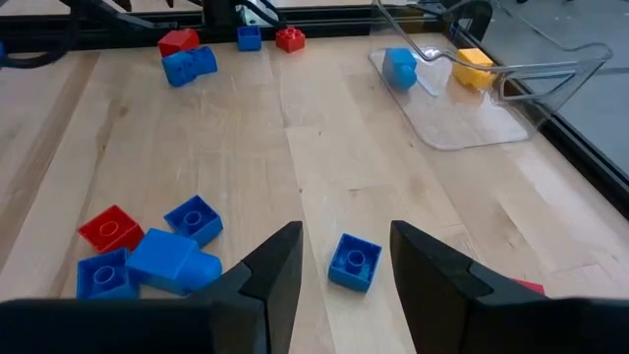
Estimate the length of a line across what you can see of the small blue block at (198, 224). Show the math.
Actual size ≈ 3.8 cm
Edges: (180, 206), (213, 239)
Size in the image = √((213 - 180)² + (239 - 206)²) = 47 px
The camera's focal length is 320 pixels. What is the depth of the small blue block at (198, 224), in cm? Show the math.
Distance = focal length · actual size / size in the image = 320 · 3.8 / 47 = 25.9 cm
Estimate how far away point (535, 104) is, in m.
0.386
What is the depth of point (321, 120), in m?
0.374
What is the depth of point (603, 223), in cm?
29.4
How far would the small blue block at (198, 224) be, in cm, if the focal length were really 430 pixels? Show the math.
Distance = focal length · actual size / size in the image = 430 · 3.8 / 47 = 34.8 cm
